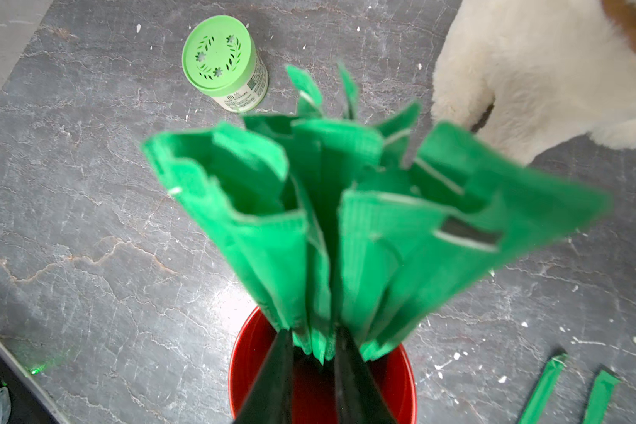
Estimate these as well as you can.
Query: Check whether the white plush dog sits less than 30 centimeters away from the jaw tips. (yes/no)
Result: Yes
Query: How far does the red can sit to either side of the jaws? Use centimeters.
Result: 3.5 left
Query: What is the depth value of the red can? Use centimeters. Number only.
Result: 14.4
